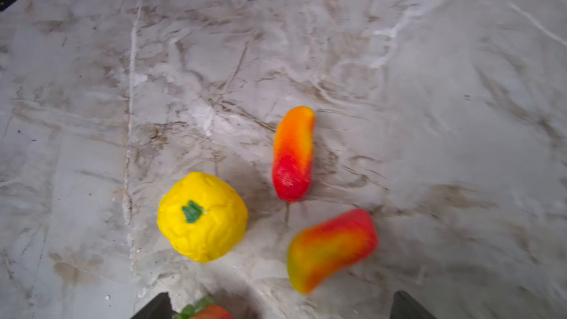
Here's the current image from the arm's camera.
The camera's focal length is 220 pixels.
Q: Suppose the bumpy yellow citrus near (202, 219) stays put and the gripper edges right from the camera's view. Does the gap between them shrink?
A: No.
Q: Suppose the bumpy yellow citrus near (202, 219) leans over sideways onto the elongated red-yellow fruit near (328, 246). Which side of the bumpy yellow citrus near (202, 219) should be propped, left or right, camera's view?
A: Right.
